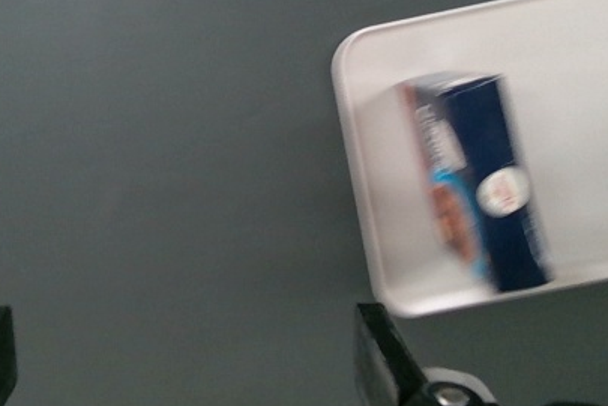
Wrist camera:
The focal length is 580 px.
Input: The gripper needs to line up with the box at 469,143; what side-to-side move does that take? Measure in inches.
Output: 6.2 in right.
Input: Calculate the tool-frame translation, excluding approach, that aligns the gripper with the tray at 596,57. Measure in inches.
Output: 12.5 in right, then 1.9 in up.
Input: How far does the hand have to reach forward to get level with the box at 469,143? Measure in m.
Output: 0.179 m.
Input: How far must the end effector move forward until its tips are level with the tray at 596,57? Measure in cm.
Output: 31.5 cm.
